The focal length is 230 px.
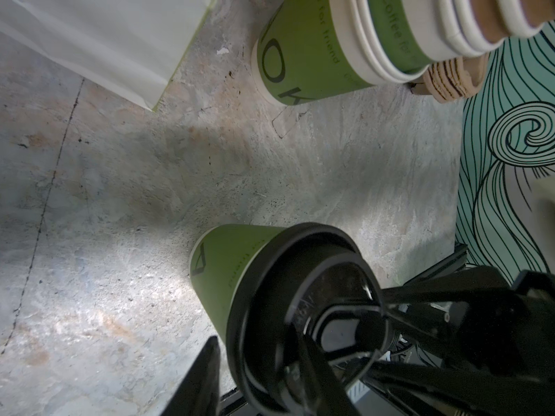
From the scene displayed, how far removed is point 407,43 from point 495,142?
0.580 meters

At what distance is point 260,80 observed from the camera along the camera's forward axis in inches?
8.08

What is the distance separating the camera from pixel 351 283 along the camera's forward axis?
0.117m

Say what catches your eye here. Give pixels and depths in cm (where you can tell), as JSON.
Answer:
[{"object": "lid", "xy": [288, 288], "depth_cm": 9.6}, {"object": "cup wall", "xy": [216, 274]}]

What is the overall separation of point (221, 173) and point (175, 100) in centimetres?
6.3

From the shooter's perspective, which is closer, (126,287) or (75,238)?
(75,238)

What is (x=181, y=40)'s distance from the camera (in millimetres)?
84

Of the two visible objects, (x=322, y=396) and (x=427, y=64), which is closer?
(x=322, y=396)

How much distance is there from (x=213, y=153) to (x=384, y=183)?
267mm

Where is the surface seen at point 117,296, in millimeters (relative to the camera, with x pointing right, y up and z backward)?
(-117, -61, -159)

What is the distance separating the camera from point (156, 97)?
13.4 cm

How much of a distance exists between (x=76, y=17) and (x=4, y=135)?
9.1 cm

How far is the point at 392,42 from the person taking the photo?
0.401 feet

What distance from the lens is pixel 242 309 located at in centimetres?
9.6

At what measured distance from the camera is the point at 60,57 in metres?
0.114

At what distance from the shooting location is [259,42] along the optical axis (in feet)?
0.637

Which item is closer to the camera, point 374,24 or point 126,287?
point 374,24

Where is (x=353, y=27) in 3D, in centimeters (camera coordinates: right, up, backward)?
(3.8, 8.6, -12.4)
